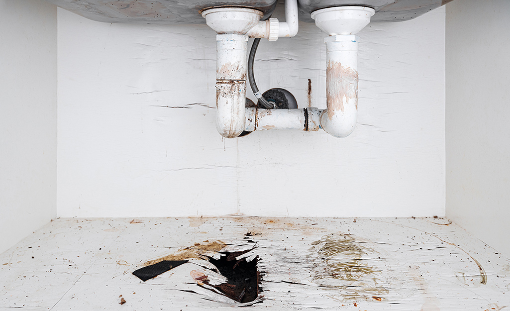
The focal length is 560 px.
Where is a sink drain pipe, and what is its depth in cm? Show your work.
Pixel: (335, 71)
Edge pixels: (217, 70), (356, 67)
Apparent span = sqrt((356 - 217)**2 + (70 - 67)**2) = 139 px
Real span ~ 21.7 cm
Depth = focal length * real span / apparent span = 560 * 21.7 / 139 = 87.4 cm
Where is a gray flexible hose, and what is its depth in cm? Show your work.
Pixel: (253, 76)
Edge pixels: (253, 40), (265, 107)
Apparent span = sqrt((265 - 253)**2 + (107 - 40)**2) = 68 px
Real span ~ 12.0 cm
Depth = focal length * real span / apparent span = 560 * 12.0 / 68 = 98.8 cm
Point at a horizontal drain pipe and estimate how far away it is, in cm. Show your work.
Pixel: (283, 120)
Edge pixels: (245, 121), (320, 119)
Apparent span = sqrt((320 - 245)**2 + (121 - 119)**2) = 75 px
Real span ~ 12.7 cm
Depth = focal length * real span / apparent span = 560 * 12.7 / 75 = 94.8 cm
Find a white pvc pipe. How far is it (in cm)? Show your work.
Pixel: (230, 84)
Edge pixels: (229, 137), (231, 34)
Apparent span = sqrt((231 - 229)**2 + (137 - 34)**2) = 103 px
Real span ~ 16.1 cm
Depth = focal length * real span / apparent span = 560 * 16.1 / 103 = 87.5 cm
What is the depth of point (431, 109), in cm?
106.2
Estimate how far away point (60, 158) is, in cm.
106.7
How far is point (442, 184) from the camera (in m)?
1.072
